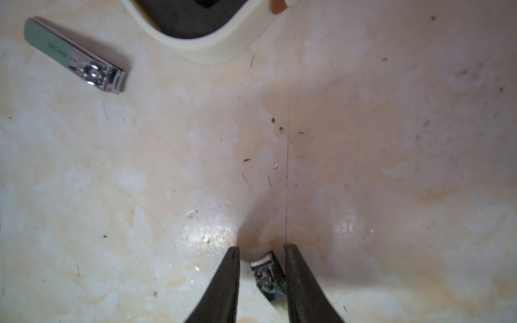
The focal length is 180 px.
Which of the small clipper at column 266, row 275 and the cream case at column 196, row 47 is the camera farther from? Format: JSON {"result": "small clipper"}
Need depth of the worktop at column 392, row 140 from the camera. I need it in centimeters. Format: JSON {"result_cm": 8}
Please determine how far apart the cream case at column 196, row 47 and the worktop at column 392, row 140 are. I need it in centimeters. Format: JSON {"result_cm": 9}
